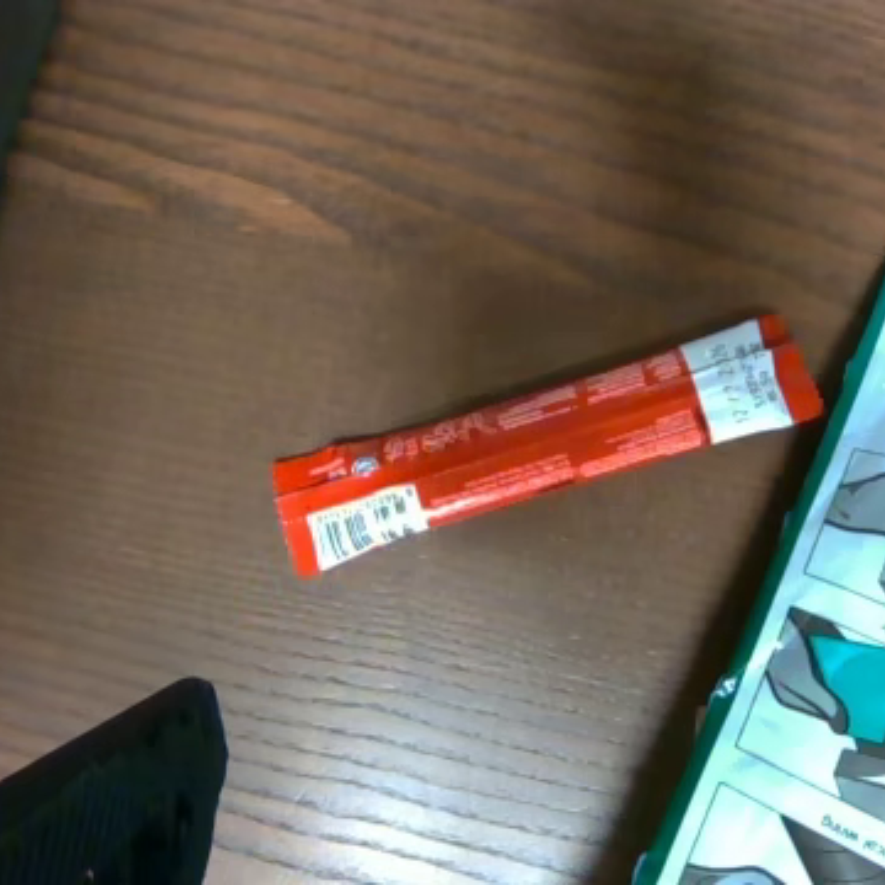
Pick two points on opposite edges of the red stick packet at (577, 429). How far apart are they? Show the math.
Actual span ≈ 15.7 cm
Endpoints: (281, 523), (801, 359)
Span in the image = √((801 - 281)² + (523 - 359)²) = 545 px
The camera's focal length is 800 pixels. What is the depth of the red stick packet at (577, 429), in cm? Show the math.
Depth = focal length · actual span / span in the image = 800 · 15.7 / 545 = 23.0 cm
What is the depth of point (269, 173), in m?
0.242
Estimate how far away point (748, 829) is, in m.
0.192
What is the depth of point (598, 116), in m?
0.246
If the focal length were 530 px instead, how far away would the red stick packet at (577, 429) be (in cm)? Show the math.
Depth = focal length · actual span / span in the image = 530 · 15.7 / 545 = 15.3 cm
